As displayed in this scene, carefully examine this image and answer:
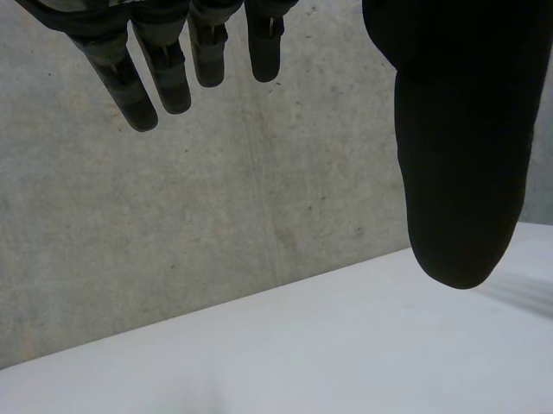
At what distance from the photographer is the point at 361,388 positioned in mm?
361

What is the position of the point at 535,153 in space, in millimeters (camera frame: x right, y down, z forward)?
(730, -161, 951)

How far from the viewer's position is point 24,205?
1.898 ft

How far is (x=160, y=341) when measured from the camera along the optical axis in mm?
572

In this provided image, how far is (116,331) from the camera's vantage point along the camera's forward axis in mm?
637

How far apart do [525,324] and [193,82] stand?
65.5cm

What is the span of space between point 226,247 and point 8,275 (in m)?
0.380

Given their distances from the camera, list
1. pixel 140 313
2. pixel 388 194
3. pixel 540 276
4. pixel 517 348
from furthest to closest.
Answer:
pixel 388 194 > pixel 140 313 > pixel 540 276 > pixel 517 348

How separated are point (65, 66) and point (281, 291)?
1.887 ft

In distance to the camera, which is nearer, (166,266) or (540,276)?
(540,276)

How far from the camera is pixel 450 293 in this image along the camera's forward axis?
0.542 meters

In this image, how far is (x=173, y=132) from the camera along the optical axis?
0.647 m

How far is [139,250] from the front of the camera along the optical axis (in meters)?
0.642

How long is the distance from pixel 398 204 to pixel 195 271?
0.498 m

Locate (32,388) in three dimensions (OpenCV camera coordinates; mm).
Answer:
(-360, 263, 495)

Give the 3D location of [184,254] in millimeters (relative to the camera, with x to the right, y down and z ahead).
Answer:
(-183, 87, 669)

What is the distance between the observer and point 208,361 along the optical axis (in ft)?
1.559

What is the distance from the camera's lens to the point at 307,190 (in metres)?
0.743

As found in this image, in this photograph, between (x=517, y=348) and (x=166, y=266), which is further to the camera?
(x=166, y=266)

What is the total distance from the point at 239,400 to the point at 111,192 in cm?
43.3

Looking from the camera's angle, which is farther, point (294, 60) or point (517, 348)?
point (294, 60)

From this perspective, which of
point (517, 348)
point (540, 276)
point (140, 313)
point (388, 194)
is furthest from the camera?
point (388, 194)

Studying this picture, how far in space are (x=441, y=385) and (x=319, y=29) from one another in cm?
69.1
